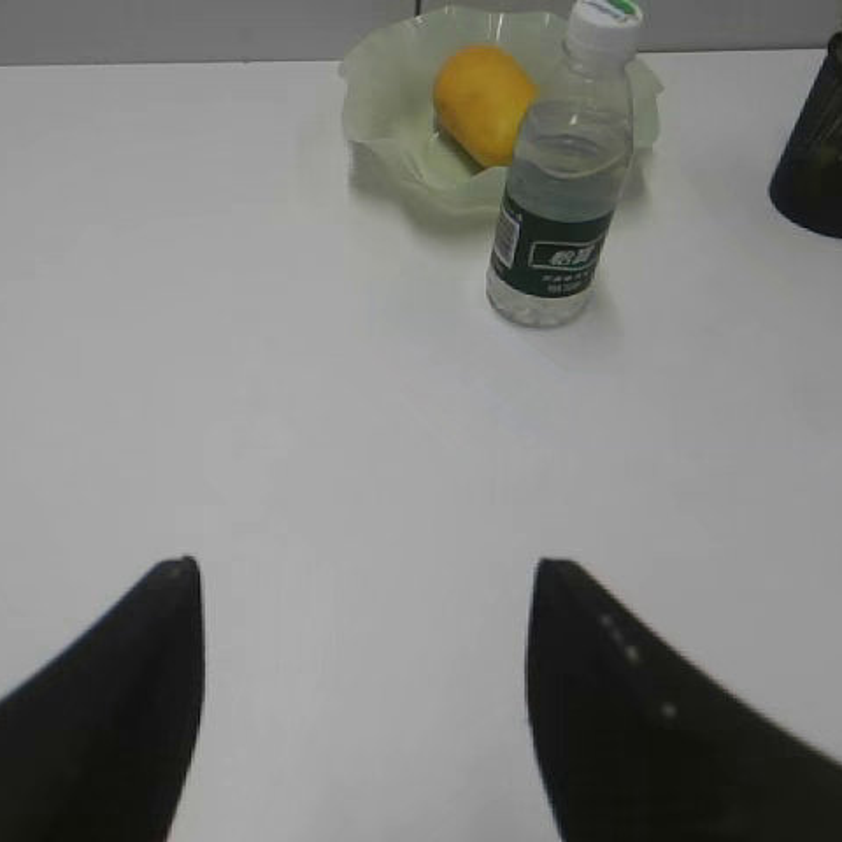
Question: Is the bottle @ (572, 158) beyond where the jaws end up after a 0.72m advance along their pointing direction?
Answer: nope

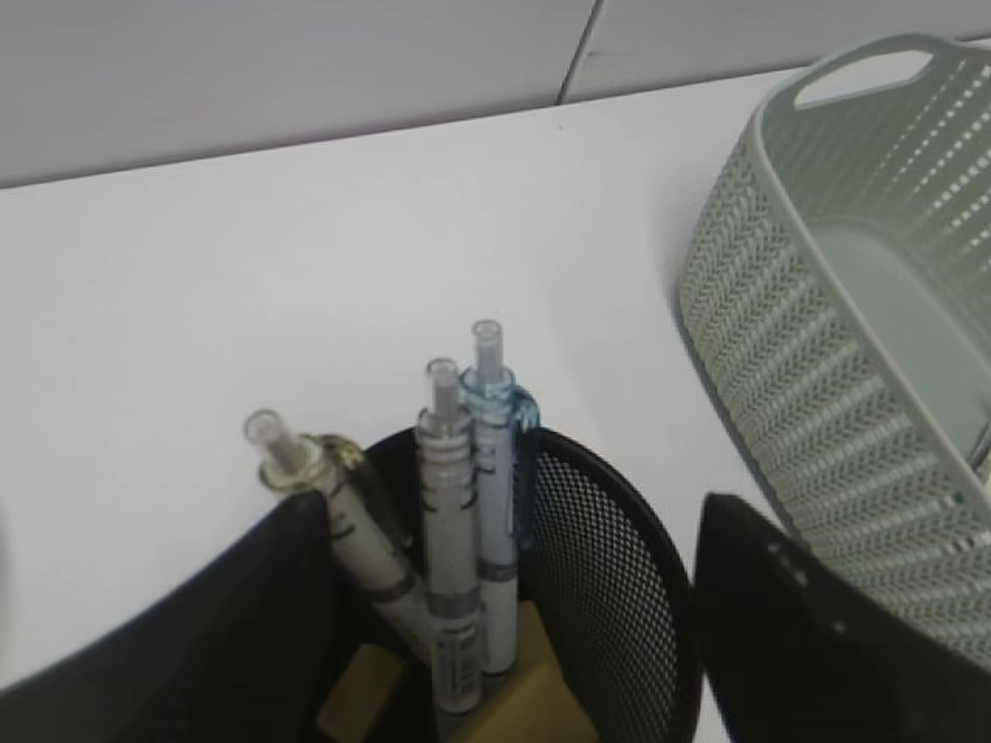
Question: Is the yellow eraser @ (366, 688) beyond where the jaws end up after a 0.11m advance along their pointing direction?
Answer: nope

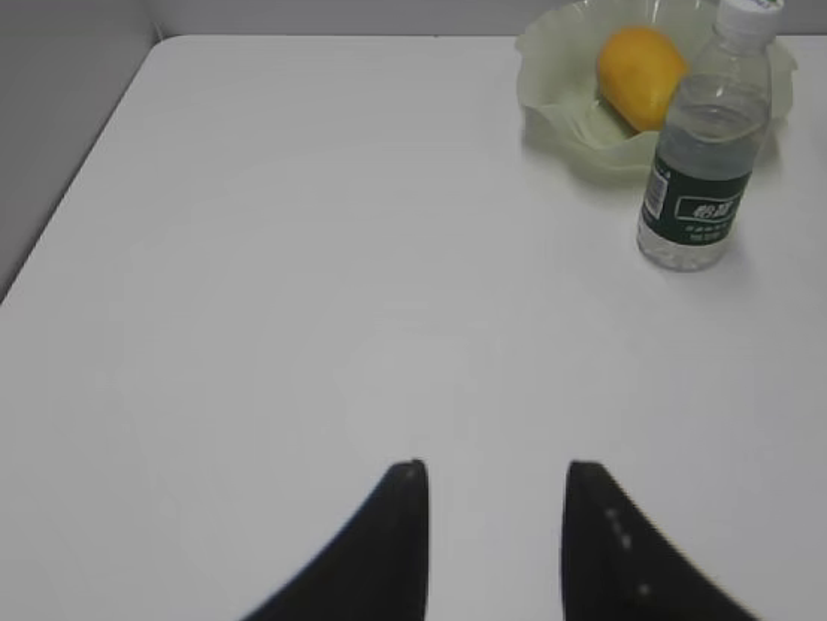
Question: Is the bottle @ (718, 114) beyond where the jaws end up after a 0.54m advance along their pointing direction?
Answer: nope

